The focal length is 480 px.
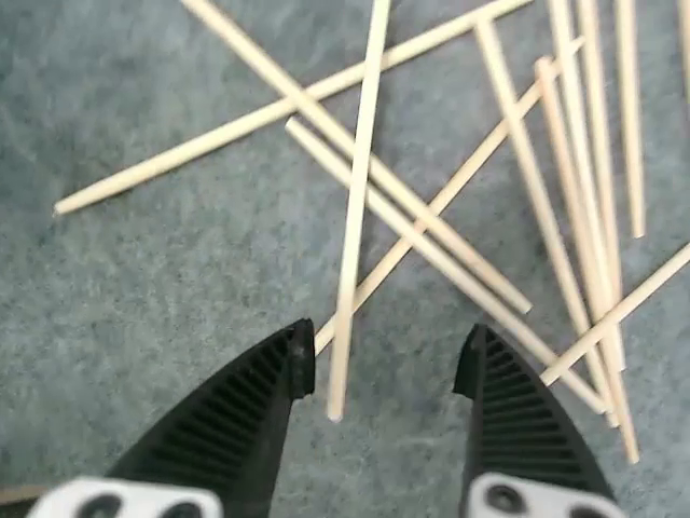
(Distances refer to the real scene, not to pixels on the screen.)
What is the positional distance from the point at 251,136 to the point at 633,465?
22.6cm

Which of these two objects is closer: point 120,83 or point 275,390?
point 275,390

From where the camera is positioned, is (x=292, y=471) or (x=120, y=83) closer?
(x=120, y=83)

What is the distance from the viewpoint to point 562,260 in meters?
0.20

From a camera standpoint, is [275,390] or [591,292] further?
[591,292]

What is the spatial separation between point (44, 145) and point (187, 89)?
49 mm

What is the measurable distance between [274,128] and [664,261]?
6.99 inches

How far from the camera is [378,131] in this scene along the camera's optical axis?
0.18 metres

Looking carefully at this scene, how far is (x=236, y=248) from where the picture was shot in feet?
0.58

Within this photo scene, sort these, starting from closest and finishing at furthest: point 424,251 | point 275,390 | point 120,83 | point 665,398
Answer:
point 275,390
point 120,83
point 424,251
point 665,398

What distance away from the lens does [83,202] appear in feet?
0.54

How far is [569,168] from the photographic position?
19.7cm

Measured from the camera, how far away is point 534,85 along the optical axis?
191mm

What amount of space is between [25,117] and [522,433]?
0.17 meters

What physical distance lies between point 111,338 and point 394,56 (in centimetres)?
14.4

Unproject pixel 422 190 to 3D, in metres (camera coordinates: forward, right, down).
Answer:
(0.189, 0.026, -0.027)

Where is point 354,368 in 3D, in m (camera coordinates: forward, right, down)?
(0.194, 0.000, 0.043)

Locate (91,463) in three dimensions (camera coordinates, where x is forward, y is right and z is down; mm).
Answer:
(179, -97, 74)

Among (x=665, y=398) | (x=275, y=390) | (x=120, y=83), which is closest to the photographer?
(x=275, y=390)

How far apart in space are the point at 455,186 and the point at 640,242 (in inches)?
3.54

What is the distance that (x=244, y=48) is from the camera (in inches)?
6.56

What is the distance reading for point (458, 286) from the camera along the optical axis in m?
0.20

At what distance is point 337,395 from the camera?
0.636 feet
